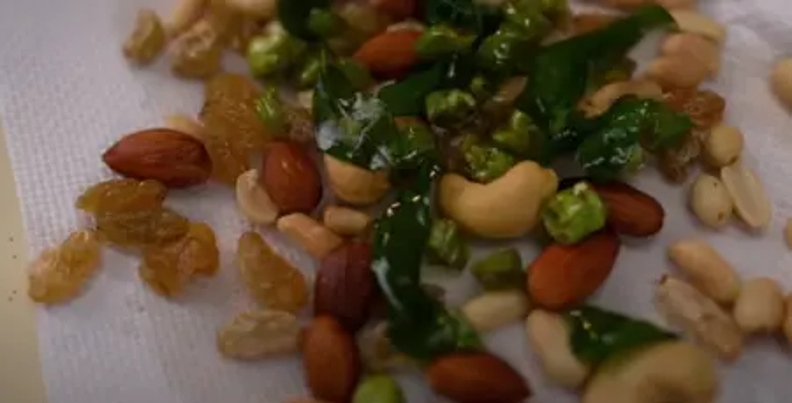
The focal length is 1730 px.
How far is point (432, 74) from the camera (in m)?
0.384
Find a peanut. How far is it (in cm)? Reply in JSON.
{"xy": [555, 349], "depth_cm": 34.6}
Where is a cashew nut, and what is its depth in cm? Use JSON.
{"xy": [500, 199], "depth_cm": 36.0}
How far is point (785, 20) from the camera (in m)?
0.408
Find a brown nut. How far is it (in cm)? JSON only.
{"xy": [161, 157], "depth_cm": 37.1}
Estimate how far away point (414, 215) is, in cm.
36.1
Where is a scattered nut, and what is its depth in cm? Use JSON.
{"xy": [699, 317], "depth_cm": 35.4}
